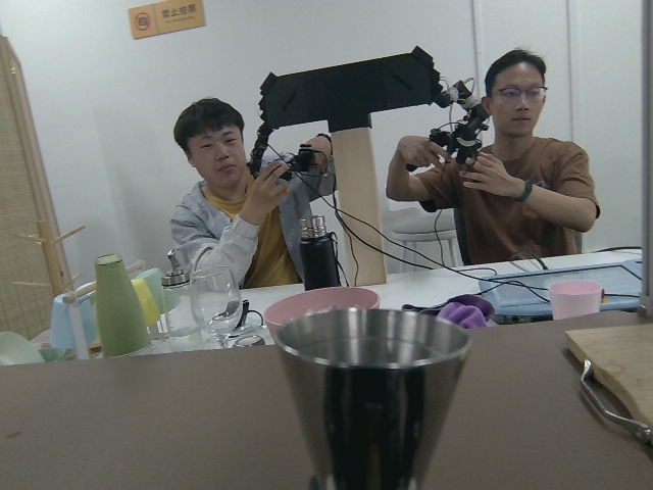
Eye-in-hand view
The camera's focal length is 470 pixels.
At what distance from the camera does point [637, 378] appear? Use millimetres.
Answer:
I'd say 392 mm.
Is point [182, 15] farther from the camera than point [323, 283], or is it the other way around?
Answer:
It would be point [182, 15].
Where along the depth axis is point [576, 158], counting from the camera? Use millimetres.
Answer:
That's 1408 mm.
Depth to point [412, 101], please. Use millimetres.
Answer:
Approximately 1112 mm.
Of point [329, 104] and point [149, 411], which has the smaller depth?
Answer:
Point [149, 411] is in front.
